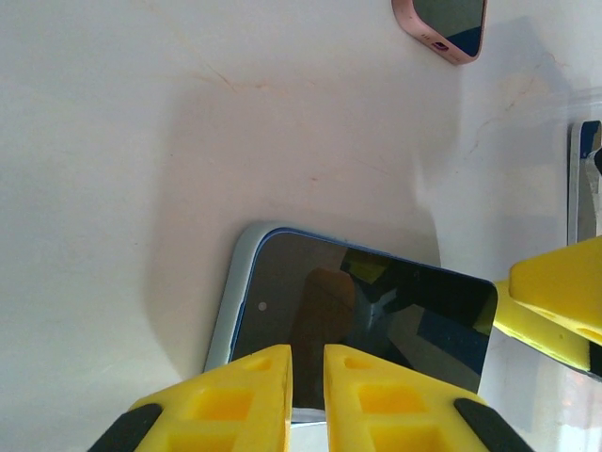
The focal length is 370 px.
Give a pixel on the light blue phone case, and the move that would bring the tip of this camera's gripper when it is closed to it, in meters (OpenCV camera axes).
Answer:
[229,307], offset (-0.026, -0.007, 0.032)

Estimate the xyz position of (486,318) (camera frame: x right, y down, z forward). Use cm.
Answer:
(9.9, 5.0, 19.6)

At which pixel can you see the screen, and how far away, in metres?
[376, 311], 0.161 metres

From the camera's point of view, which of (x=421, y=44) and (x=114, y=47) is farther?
(x=421, y=44)

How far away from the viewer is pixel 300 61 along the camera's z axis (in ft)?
0.483

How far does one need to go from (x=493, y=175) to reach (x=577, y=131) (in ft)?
0.543

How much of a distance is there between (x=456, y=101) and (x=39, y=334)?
0.231 meters

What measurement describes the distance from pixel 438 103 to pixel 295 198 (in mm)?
117

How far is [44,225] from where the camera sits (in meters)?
0.097

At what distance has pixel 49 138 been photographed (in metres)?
0.097

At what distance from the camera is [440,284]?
0.180 m

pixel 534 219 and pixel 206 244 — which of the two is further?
pixel 534 219

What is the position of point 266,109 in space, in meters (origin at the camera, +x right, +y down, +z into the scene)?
(-0.013, -0.043, 0.138)

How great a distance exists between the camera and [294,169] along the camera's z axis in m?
0.148

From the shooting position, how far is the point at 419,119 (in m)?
0.200

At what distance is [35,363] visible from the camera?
0.319ft

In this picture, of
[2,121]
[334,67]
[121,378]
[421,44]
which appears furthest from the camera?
[421,44]

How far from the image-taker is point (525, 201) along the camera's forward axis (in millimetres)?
298

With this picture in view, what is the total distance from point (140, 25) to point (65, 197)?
5.5cm
